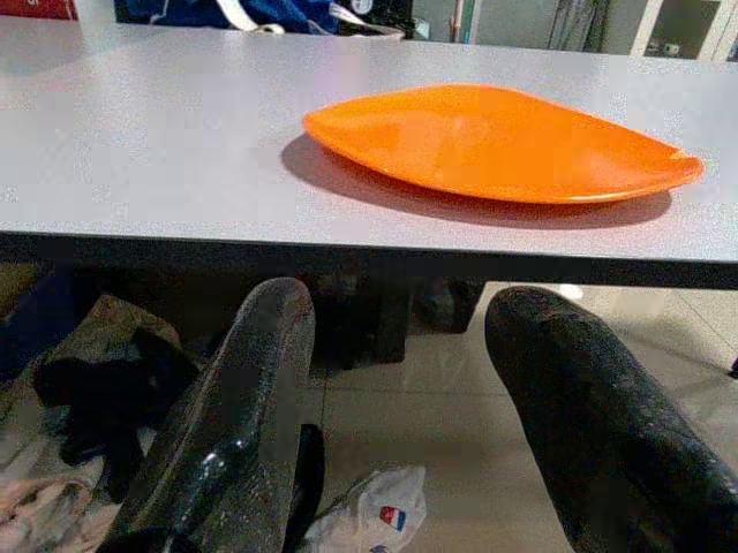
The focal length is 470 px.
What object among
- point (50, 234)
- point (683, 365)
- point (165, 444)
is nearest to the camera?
point (165, 444)

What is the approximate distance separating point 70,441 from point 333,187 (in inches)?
20.72

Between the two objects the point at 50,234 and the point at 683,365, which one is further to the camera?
the point at 683,365

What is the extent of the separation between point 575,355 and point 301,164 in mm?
238

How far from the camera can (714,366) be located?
1140mm

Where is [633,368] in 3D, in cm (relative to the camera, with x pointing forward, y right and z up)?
(6.6, 3.7, -1.4)

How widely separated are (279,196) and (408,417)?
31.44 inches

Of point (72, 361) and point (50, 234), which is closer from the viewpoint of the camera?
point (50, 234)

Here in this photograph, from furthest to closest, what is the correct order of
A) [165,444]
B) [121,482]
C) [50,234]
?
[121,482] > [50,234] > [165,444]

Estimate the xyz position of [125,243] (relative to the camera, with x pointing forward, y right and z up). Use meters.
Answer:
(0.205, -0.109, 0.011)

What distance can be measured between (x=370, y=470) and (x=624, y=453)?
0.856m

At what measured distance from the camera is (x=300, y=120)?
0.355 meters

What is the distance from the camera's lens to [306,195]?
25.1cm

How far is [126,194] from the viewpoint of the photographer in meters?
0.238

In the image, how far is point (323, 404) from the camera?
96.9cm

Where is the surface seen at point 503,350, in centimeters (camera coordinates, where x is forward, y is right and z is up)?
(9.2, 2.6, -1.6)

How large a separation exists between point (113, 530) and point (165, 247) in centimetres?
17.0

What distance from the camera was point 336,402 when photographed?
0.978 meters

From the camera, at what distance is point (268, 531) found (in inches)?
2.55

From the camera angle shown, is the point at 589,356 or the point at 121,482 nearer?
the point at 589,356

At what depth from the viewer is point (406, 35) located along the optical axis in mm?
942

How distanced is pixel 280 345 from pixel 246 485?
21 mm

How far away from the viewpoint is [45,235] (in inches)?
8.02
